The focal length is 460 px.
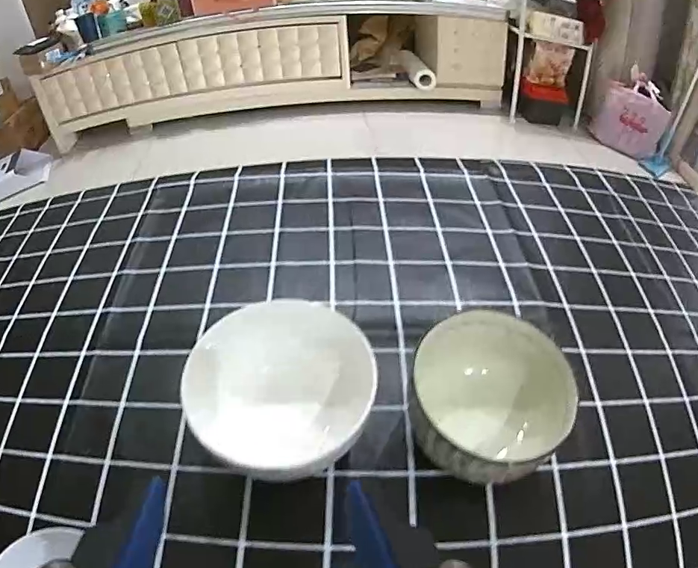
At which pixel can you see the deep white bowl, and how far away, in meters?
[278,389], 0.287 meters

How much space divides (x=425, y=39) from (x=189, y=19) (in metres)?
0.83

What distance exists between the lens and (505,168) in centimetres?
50.9

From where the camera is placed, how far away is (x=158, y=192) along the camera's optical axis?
1.555 feet

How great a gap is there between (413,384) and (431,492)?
0.235ft

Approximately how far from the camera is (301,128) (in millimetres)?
1486

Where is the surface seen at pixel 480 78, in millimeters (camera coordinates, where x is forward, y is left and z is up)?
(1552, -518, 776)

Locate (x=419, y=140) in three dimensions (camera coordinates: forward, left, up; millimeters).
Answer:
(1434, -241, 470)

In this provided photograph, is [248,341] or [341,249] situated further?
[341,249]

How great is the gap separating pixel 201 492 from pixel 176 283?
0.19 m

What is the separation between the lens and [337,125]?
1.50 m

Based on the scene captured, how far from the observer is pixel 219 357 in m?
0.26

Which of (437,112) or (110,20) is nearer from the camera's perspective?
(110,20)

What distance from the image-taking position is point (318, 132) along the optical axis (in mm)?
1457

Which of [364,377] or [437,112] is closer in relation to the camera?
[364,377]

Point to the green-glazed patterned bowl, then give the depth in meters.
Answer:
[493, 397], 0.288 meters

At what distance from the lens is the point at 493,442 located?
271mm

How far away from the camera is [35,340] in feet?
1.07

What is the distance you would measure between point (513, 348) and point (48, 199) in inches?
21.62
